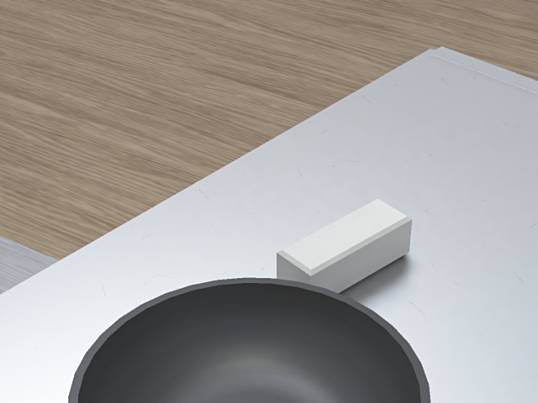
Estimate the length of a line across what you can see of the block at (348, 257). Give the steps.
Real span ≈ 2.4 cm
Edge pixels: (331, 224), (360, 280)
Span in the image = √((360 − 331)² + (280 − 224)²) = 63 px
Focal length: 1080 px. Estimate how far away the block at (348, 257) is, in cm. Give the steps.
Depth = focal length × real span ÷ span in the image = 1080 × 2.4 ÷ 63 = 41.1 cm
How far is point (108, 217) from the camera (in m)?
2.322
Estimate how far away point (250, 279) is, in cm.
37.6
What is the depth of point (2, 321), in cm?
39.8
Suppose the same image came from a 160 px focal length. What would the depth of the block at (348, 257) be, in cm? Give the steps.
Depth = focal length × real span ÷ span in the image = 160 × 2.4 ÷ 63 = 6.1 cm
